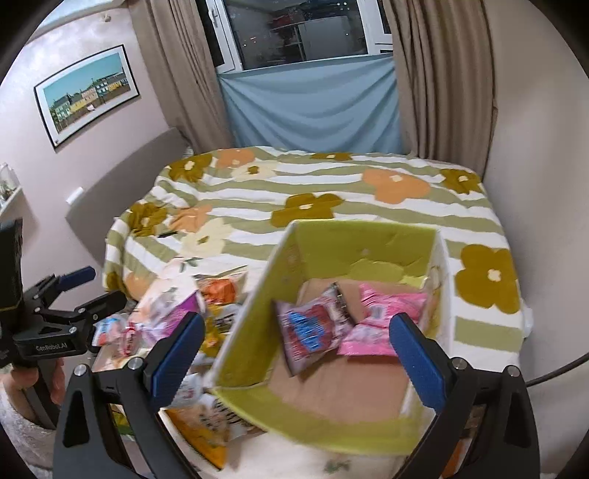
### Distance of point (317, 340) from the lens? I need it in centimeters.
29.7 cm

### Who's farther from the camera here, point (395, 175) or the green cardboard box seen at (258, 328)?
Point (395, 175)

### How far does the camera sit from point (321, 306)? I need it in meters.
0.321 m

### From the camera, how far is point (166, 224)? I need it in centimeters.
104.6 cm

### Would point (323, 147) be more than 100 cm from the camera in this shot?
Yes

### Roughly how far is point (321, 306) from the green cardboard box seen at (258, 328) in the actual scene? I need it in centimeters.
9.5 cm

